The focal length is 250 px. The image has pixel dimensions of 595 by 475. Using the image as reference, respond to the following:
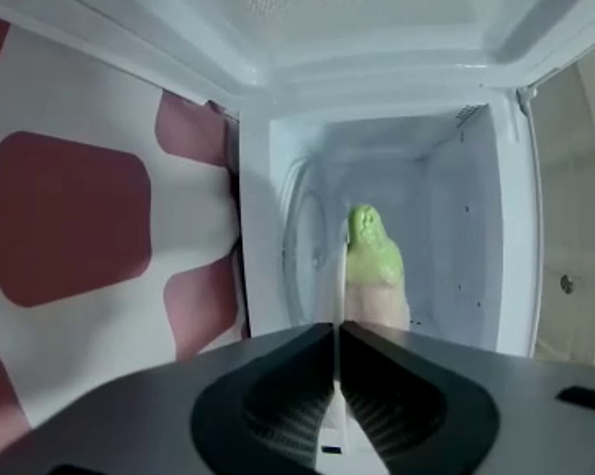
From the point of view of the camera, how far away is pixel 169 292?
0.152 m

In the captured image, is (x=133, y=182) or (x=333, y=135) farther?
(x=333, y=135)

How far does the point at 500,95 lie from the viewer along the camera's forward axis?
0.424 feet

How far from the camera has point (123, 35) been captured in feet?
0.240

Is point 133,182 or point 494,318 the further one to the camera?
point 494,318

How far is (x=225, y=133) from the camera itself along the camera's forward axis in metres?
0.203

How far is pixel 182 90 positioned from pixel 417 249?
404mm

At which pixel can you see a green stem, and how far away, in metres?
(367, 241), 0.119 metres

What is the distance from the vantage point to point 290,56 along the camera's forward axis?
0.118 m

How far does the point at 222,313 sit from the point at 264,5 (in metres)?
0.210

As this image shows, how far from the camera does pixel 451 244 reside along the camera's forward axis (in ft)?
1.008

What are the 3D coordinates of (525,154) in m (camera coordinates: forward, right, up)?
(0.132, 0.170, 0.057)

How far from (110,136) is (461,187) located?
0.325 metres

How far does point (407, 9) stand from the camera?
75 mm

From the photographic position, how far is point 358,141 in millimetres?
332

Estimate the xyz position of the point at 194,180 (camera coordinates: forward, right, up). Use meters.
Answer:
(0.173, -0.076, 0.040)

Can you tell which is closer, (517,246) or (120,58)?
(120,58)

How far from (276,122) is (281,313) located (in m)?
0.159
